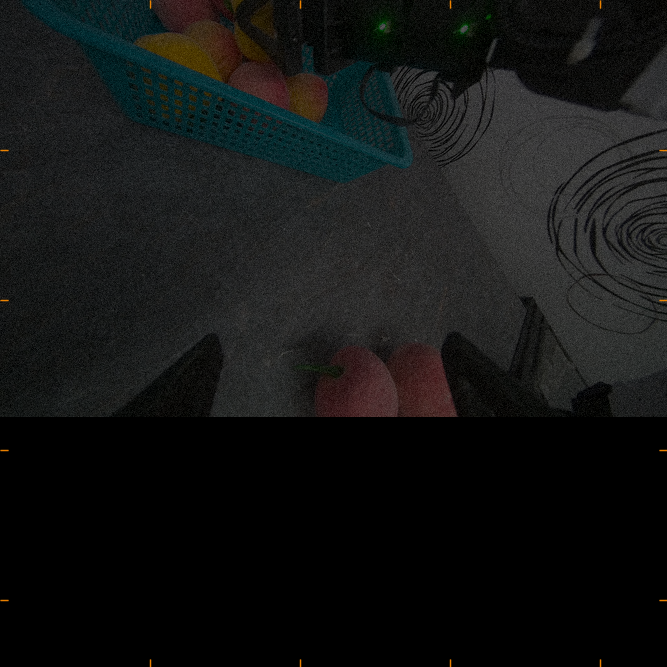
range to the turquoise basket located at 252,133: 24.9 centimeters
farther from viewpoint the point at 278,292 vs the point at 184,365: The point at 278,292
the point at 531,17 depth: 13.0 centimeters
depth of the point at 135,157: 22.9 centimeters
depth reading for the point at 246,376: 20.5 centimeters
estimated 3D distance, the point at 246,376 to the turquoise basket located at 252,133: 21.8 centimeters
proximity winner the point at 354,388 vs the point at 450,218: The point at 354,388
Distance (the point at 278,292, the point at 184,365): 18.0 centimeters
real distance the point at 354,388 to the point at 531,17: 26.0 centimeters
